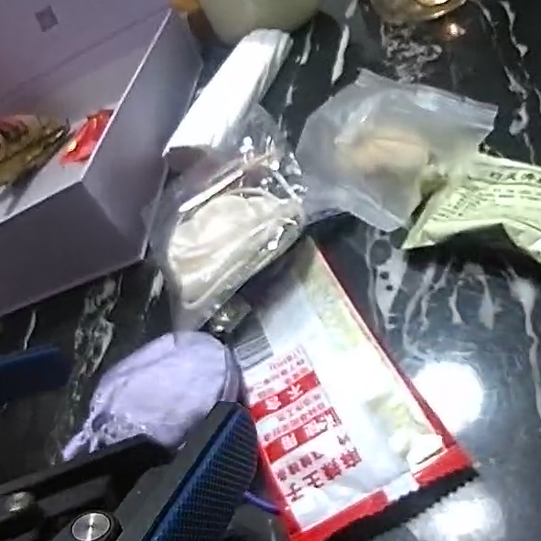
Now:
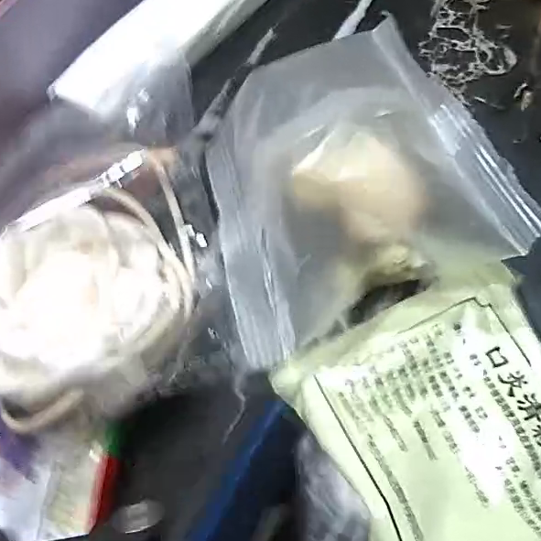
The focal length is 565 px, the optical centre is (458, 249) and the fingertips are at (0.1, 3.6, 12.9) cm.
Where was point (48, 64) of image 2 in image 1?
[153, 142]
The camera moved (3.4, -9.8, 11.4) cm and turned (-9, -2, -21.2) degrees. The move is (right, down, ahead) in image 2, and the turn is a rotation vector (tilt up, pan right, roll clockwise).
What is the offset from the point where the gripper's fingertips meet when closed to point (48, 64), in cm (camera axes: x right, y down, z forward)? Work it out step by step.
Same point in image 1: (153, 142)
Lens distortion: too large to triangulate
Estimated depth ~ 17.2 cm
Right of the camera ~ -16.4 cm
Down from the camera ~ -7.4 cm
Offset = (right, down, depth) - fingertips = (-16.4, -7.4, 17.2) - (0.1, 3.6, 12.9) = (-16.5, -11.0, 4.3) cm
Between the fingers? no
